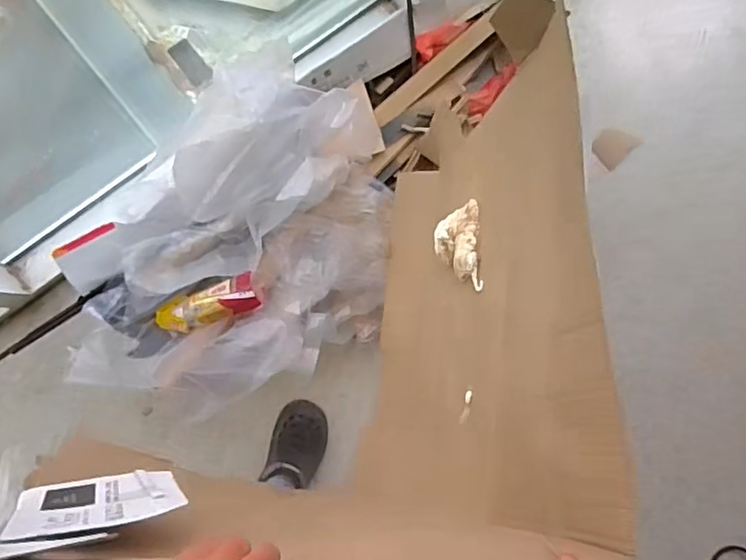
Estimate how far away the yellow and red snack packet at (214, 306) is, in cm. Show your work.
Endpoints: (155, 325), (256, 292)
Actual size ~ 21.1 cm
Size in the image = sqrt((256 - 155)**2 + (325 - 292)**2) = 106 px
Focal length ~ 580 px
Depth = focal length * actual size / size in the image = 580 * 21.1 / 106 = 115.5 cm
